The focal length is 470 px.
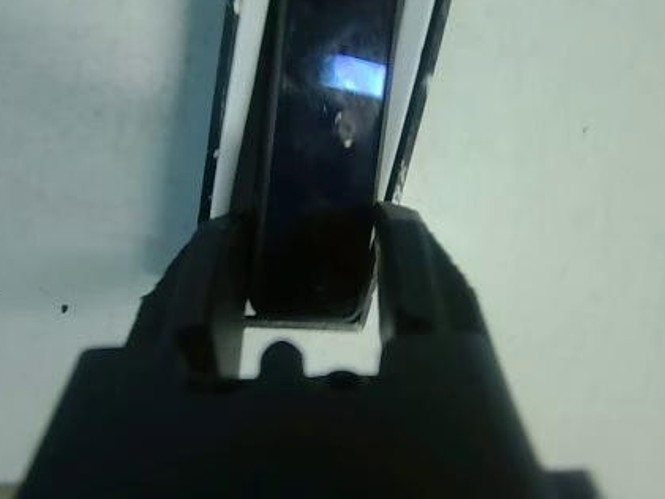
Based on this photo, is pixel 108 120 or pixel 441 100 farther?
pixel 441 100

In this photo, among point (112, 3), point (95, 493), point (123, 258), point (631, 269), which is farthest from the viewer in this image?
point (631, 269)

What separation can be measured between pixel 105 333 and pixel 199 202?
0.05 metres

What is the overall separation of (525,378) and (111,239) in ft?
0.59

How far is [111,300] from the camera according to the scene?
0.452 feet

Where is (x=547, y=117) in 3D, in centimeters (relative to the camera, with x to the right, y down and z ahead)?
(7.5, -4.6, 16.8)

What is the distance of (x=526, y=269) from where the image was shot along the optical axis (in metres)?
0.19

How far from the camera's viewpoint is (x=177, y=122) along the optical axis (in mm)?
127

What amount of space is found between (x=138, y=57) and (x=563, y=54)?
0.14m

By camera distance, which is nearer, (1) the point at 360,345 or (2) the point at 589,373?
(1) the point at 360,345

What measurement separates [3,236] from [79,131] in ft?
0.12

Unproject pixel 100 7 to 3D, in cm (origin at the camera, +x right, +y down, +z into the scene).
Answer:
(-5.8, -6.0, 11.1)

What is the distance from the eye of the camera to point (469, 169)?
165 mm

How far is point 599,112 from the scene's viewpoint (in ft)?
0.57

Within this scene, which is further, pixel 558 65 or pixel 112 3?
pixel 558 65

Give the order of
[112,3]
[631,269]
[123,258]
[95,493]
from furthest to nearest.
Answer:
[631,269] → [123,258] → [112,3] → [95,493]

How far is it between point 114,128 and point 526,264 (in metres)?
0.16

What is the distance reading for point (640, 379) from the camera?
244 mm

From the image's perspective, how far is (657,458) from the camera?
0.28 metres

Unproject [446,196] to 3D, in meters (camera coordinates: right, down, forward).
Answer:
(0.039, -0.018, 0.166)

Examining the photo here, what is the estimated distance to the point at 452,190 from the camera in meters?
0.17

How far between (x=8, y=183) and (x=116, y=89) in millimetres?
38

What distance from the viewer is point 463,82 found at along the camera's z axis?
0.15m
